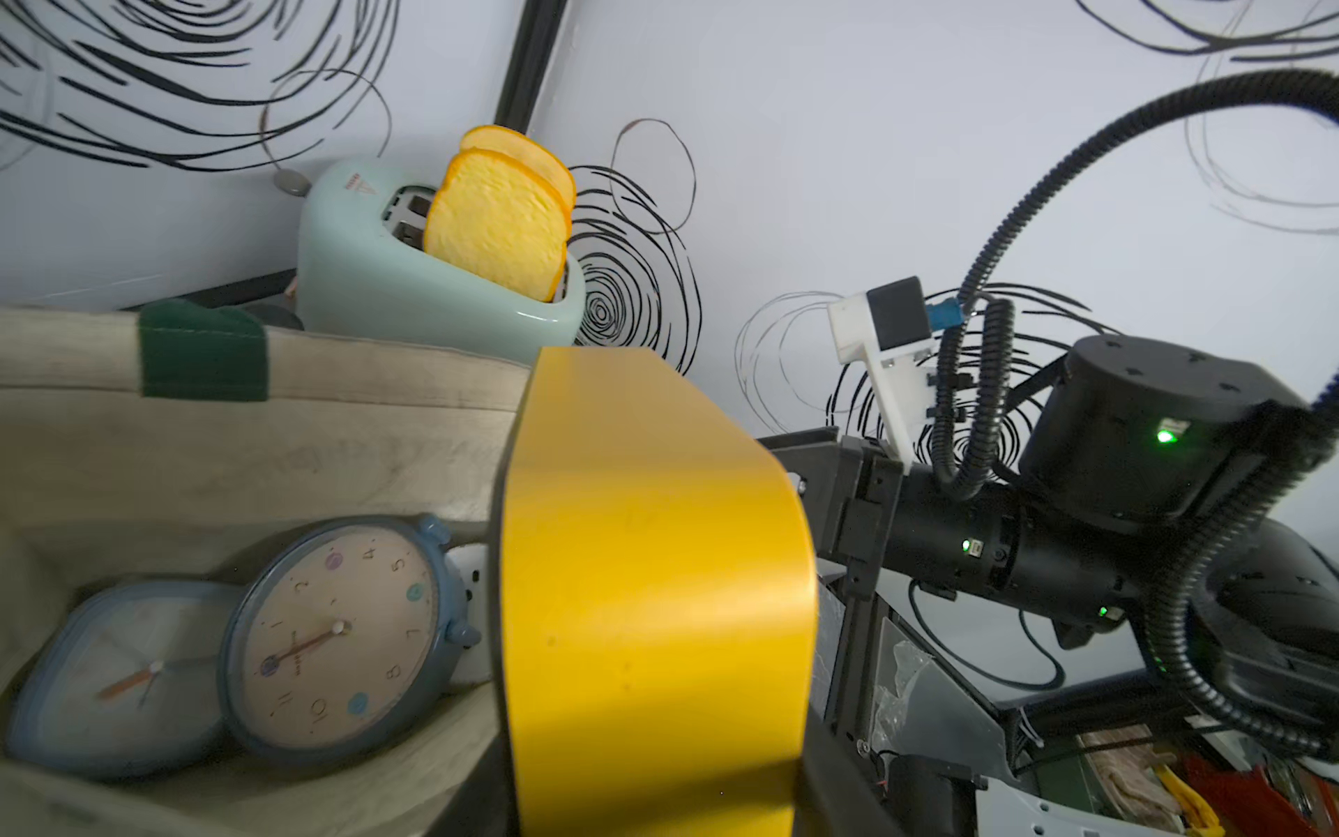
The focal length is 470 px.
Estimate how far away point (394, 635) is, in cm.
27.1
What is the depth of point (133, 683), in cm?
26.9
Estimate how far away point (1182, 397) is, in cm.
15.8
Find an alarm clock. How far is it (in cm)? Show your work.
Location: (346, 637)
Opposite edges: (307, 534), (375, 747)
Apparent size = sqrt((375 - 307)^2 + (747 - 534)^2) = 224 px
Real size ≈ 12.3 cm
Distance = focal length * real size / apparent size = 470 * 12.3 / 224 = 25.8 cm
